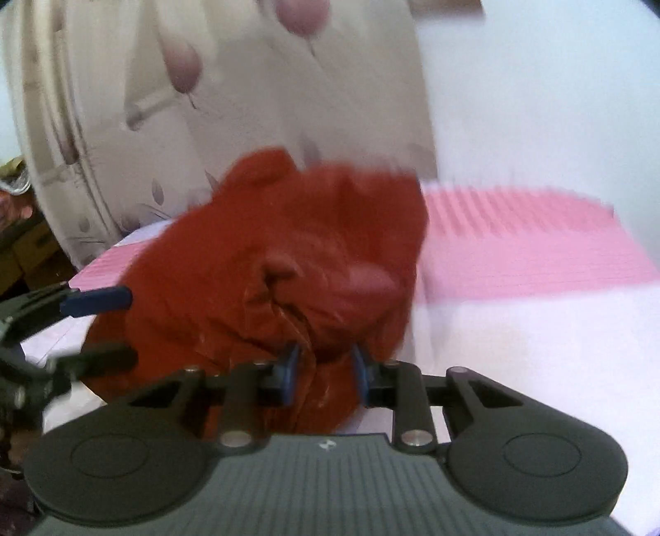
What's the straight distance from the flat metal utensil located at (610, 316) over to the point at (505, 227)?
Not in the image

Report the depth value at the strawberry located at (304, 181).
No strawberry in view

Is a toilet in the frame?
No

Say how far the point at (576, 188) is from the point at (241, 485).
About 24.9 inches

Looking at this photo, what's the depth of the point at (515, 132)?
About 16.4 inches

